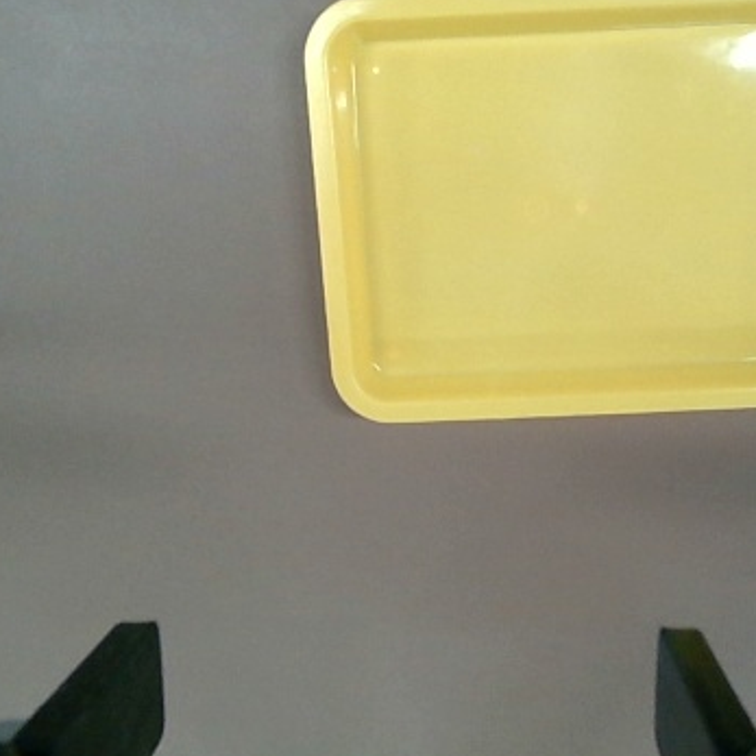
the yellow tray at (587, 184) left/right of gripper: right
forward gap from the gripper tips along the approach axis to the yellow tray: 39.4 cm
the yellow tray up/down offset (gripper frame): up 11.4 cm
